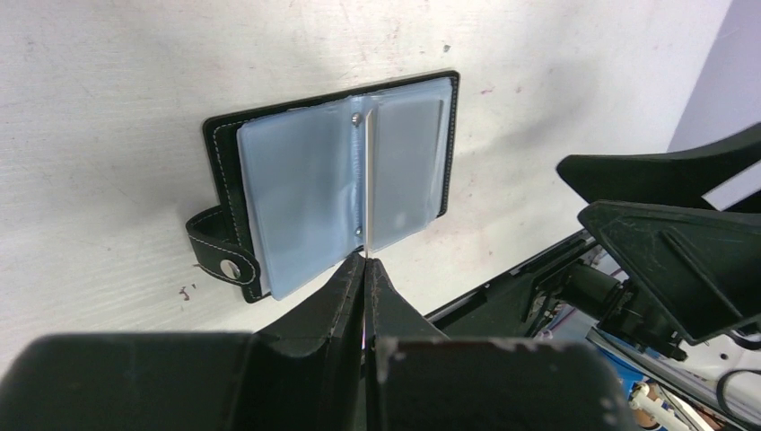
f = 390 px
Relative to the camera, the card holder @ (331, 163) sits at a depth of 20.8 centimetres.
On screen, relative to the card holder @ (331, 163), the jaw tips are lower.
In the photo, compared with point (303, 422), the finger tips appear higher.
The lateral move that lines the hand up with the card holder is 2.1 centimetres to the left.
